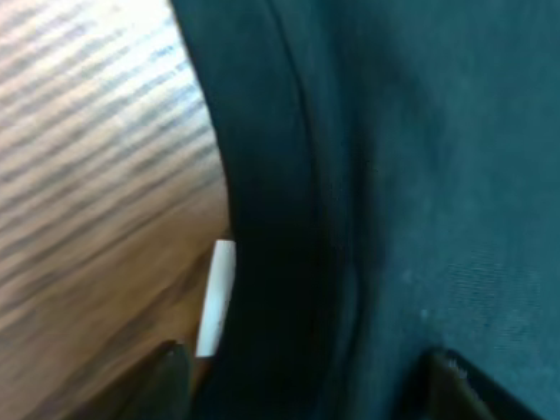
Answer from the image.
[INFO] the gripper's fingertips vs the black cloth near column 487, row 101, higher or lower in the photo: lower
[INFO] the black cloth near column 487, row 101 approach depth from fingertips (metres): 0.042
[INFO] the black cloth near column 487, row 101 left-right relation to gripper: right
